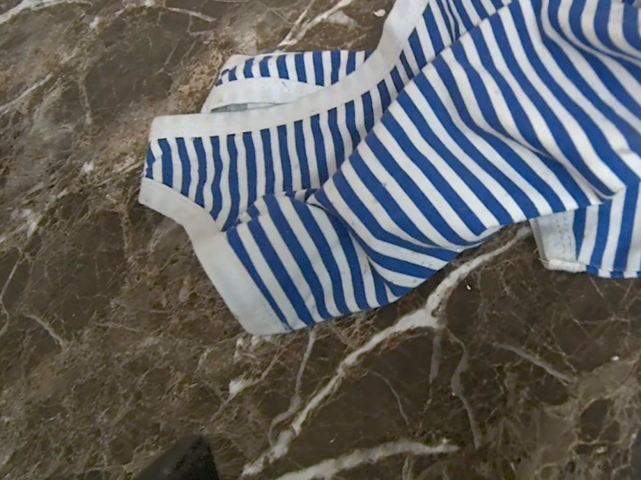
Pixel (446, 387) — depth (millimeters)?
about 183 mm
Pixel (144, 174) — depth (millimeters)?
about 273 mm
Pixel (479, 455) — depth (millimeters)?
about 171 mm
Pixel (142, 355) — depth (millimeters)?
about 258 mm
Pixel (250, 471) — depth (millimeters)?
about 215 mm
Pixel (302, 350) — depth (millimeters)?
about 217 mm
